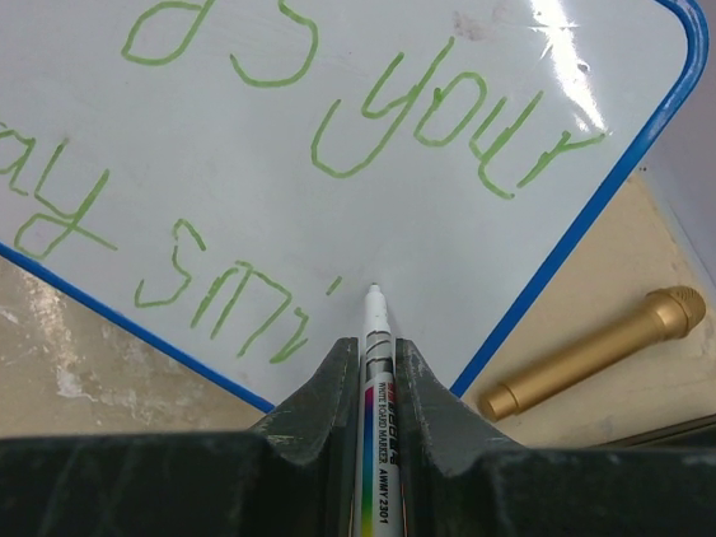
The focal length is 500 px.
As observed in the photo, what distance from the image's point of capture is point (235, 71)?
17.3cm

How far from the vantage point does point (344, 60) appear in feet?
0.541

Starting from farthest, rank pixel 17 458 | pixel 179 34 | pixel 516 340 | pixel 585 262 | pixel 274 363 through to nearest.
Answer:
pixel 585 262 > pixel 516 340 > pixel 274 363 > pixel 179 34 > pixel 17 458

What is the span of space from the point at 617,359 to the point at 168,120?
1.308 ft

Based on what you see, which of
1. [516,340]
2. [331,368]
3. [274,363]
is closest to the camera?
[331,368]

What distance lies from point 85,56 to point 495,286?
0.166m

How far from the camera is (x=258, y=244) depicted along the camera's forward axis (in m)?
0.185

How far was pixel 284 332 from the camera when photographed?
0.191 metres

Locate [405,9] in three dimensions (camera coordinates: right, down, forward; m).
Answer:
(0.015, -0.081, 0.159)

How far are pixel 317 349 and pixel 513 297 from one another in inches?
2.95

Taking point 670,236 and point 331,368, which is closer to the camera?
point 331,368

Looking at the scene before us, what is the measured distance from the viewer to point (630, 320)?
0.434 meters

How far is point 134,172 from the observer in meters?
0.188

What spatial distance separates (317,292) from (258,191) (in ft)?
0.136

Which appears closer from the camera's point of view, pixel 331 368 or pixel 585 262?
pixel 331 368

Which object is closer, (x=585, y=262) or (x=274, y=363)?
(x=274, y=363)

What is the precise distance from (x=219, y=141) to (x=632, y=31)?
0.138 metres

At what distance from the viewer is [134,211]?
0.191 metres

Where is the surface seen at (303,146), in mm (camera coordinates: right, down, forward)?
(-18, -41, 173)

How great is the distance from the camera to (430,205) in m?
0.170

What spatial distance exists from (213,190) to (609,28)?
14.0 centimetres

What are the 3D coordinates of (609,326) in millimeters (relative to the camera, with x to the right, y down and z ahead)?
(225, 52, 433)

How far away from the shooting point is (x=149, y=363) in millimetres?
375
